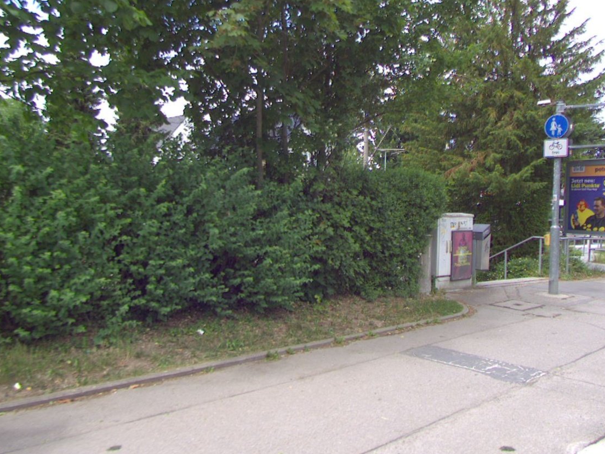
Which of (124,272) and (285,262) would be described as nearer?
(124,272)

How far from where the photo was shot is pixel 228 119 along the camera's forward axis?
23.7 feet

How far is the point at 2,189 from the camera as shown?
190 inches

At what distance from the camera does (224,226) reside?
237 inches

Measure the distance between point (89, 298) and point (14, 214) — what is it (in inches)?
47.8

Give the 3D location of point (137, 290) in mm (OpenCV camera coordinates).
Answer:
(-1723, 642, 5605)

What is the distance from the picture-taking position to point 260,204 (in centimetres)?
660

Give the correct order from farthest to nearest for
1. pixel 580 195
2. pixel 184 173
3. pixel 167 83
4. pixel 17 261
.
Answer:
pixel 580 195 → pixel 184 173 → pixel 167 83 → pixel 17 261

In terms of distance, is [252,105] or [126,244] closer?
[126,244]

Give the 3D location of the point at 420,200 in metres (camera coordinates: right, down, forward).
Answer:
(1.92, -0.41, 9.01)

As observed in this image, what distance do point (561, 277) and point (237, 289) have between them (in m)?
8.58

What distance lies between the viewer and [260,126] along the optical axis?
7.19m

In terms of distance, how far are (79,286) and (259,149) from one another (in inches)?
125

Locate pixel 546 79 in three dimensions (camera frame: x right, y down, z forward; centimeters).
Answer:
(590, -345, 1355)

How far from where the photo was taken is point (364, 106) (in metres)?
9.51

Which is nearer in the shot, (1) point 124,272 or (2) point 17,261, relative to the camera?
(2) point 17,261

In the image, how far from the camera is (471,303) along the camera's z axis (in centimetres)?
855

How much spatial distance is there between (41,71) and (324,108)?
367cm

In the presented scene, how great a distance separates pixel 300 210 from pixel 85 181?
120 inches

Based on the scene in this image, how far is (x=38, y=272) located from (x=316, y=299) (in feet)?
13.0

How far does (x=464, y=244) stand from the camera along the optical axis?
10292mm

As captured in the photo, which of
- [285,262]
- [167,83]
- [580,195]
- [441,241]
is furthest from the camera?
[580,195]

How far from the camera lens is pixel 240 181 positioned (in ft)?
22.0
